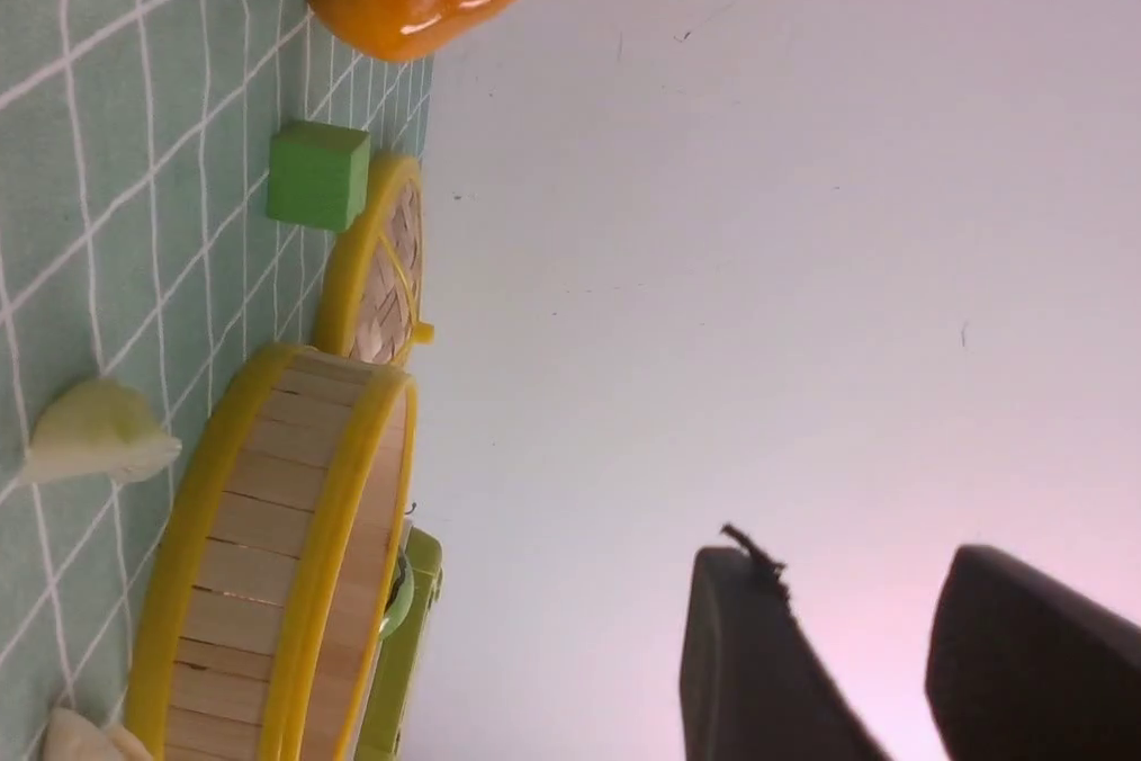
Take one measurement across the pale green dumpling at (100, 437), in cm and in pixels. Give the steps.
Actual size ≈ 3.0 cm
Edges: (100, 377), (100, 475)
Size in pixels = 475 − 377 = 98 px
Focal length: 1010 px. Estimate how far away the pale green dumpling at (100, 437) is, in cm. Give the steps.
Distance from the camera = focal length × actual size / size in pixels = 1010 × 3.0 / 98 = 30.9 cm
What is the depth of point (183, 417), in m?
0.413
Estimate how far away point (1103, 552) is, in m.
0.869
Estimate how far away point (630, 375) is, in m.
0.867
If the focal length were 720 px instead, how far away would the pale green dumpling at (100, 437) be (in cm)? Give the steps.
Distance from the camera = focal length × actual size / size in pixels = 720 × 3.0 / 98 = 22.0 cm
